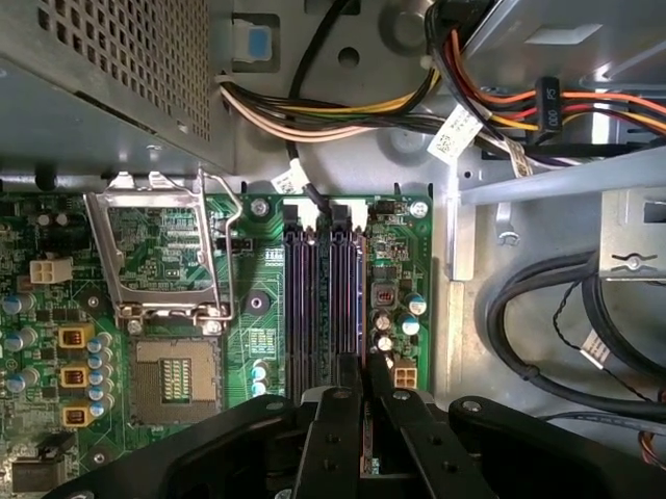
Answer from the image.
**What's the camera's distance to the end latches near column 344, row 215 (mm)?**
167 mm

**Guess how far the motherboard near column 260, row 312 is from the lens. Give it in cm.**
18.9 cm

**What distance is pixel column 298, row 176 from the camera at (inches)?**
7.2 in

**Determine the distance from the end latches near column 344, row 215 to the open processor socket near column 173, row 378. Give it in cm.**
11.1 cm

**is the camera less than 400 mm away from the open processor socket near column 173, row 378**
yes

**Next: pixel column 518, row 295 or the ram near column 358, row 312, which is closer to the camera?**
the ram near column 358, row 312

